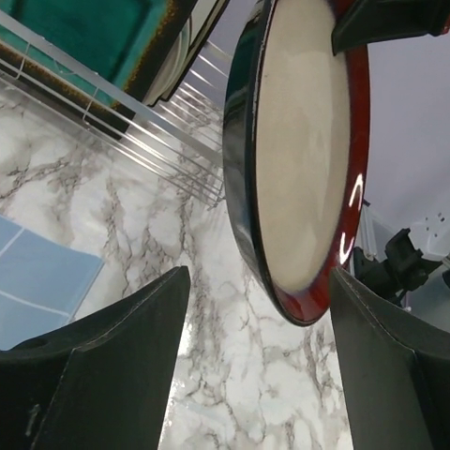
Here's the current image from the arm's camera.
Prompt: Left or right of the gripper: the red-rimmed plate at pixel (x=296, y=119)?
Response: Right, as far as I can tell.

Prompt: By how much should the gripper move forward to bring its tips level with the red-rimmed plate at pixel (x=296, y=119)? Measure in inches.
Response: 4.2 in or so.

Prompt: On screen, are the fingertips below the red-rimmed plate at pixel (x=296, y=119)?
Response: Yes.

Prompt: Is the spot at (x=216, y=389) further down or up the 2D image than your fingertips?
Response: In the 2D image, the spot at (x=216, y=389) appears further down.

